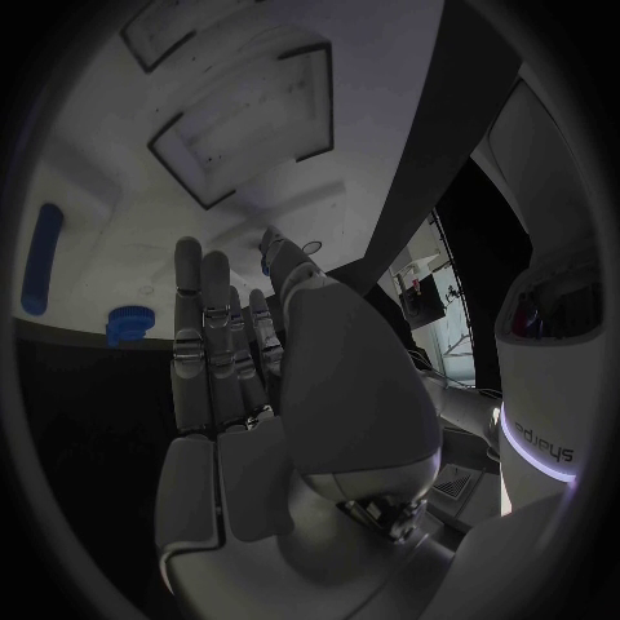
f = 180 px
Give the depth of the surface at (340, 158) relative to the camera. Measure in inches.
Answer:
3.6 inches.
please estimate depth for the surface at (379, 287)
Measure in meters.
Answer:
1.378 meters.
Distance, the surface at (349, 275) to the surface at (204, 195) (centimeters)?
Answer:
29.9 centimeters.
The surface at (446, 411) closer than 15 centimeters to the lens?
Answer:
No.
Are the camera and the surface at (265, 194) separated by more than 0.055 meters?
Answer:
Yes.
